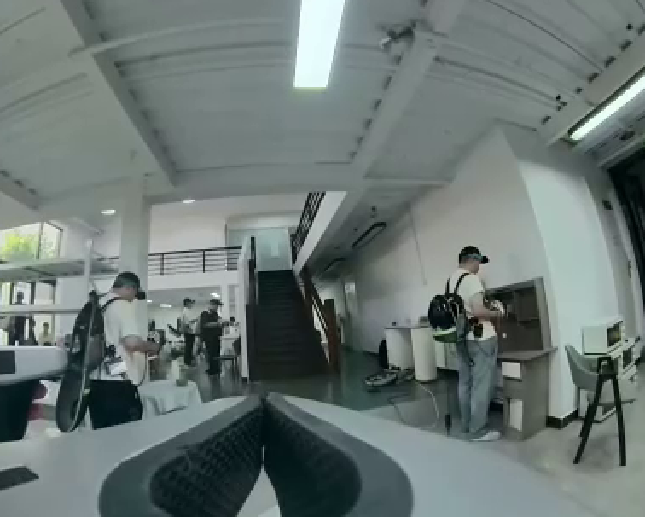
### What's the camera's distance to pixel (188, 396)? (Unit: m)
It's roughly 1.839 m from the lens.

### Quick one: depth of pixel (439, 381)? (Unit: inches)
That's 129.4 in.

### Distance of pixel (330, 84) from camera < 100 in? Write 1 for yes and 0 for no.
1

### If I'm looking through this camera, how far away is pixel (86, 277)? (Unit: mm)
I'd estimate 1713 mm.

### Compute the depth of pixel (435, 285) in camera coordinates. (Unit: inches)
That's 153.2 in.

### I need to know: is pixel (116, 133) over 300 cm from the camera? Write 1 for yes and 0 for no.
0

